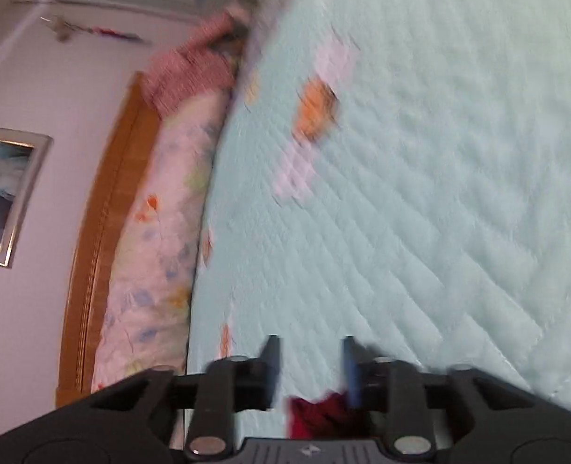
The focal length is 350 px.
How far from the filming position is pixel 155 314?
833mm

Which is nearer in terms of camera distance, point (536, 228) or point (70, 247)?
point (536, 228)

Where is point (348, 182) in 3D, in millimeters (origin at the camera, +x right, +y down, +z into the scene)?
(39, -31, 214)

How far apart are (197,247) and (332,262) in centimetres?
78.5

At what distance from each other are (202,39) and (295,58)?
96.3 centimetres

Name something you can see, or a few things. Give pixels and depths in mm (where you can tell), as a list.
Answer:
- red garment (321, 417)
- wooden headboard (96, 256): 1357 mm
- bedspread (452, 190): 127 mm
- flowered pillow (157, 246): 911 mm

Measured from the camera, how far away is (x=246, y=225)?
0.456 meters

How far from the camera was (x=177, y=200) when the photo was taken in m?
0.962

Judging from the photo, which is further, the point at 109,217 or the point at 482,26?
the point at 109,217

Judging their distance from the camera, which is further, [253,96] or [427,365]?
[253,96]

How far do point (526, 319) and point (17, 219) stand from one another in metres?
1.930

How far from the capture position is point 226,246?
56.8 cm

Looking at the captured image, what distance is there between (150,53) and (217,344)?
2089 millimetres

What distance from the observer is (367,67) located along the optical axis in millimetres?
218

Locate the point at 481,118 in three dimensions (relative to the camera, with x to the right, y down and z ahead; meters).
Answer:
(0.075, -0.046, 0.117)

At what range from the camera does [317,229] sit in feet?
0.797

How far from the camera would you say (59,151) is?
1.550m

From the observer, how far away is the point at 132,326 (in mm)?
825
